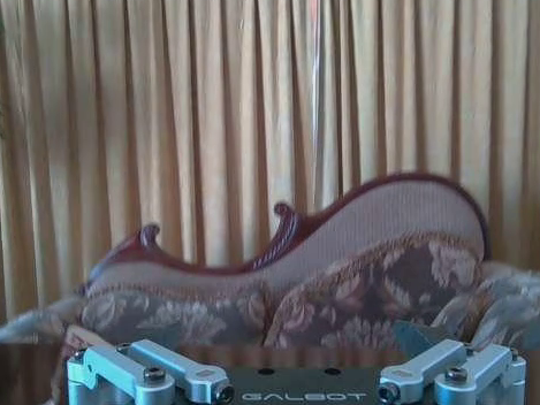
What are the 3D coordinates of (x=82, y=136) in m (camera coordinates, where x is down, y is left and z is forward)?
(-0.360, 1.022, 2.455)

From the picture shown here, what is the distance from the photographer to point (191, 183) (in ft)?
7.889

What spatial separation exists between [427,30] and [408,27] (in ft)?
0.324

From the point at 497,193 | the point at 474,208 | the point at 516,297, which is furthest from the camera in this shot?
the point at 497,193

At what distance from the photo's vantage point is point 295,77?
232.5 cm

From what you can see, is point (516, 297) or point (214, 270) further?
point (214, 270)

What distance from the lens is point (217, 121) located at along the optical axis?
2371 mm

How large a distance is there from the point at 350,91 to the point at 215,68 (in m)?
0.704

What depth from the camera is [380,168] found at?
2.355 metres

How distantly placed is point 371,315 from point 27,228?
6.526ft

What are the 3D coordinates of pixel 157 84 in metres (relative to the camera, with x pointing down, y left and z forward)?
(-0.624, 0.597, 2.405)

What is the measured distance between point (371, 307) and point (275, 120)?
118.1 centimetres

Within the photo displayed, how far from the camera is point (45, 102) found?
245.5cm

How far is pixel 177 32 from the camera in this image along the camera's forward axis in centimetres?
237.9

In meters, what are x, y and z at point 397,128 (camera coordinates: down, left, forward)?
(-0.379, -0.655, 2.329)

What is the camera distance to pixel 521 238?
7.458 feet

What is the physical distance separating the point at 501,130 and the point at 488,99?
16.8cm

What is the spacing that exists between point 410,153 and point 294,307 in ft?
3.889

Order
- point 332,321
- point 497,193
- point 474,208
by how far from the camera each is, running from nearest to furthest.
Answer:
point 332,321, point 474,208, point 497,193

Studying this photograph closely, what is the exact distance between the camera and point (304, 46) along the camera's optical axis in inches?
91.20

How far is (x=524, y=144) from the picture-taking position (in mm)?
2262

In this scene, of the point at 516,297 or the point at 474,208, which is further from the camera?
the point at 474,208

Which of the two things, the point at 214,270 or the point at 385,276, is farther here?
the point at 214,270
